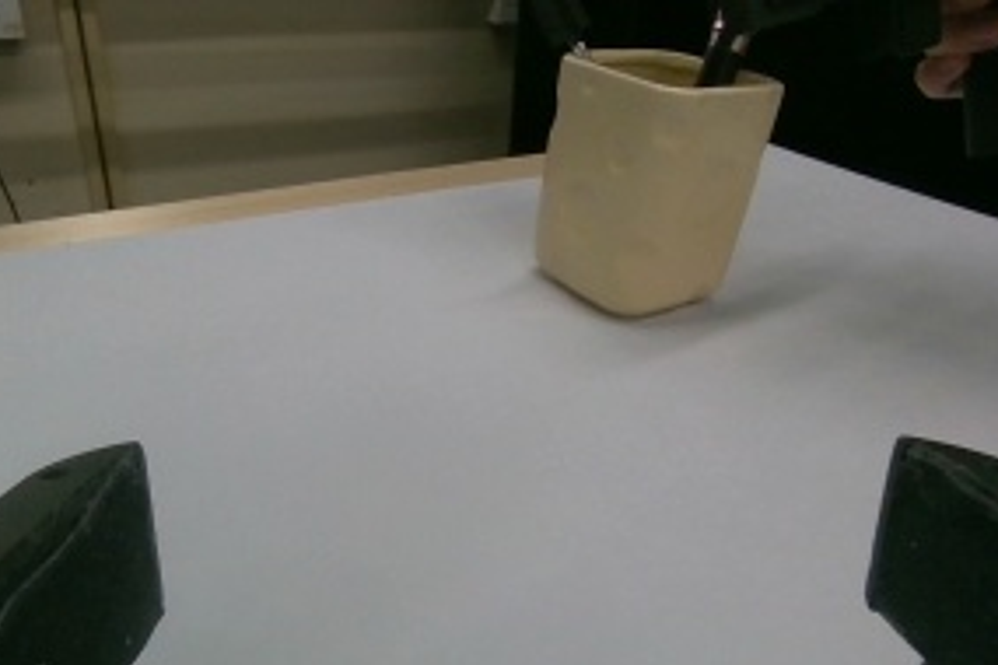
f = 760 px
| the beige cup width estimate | 0.099 metres |
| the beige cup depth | 0.322 metres |
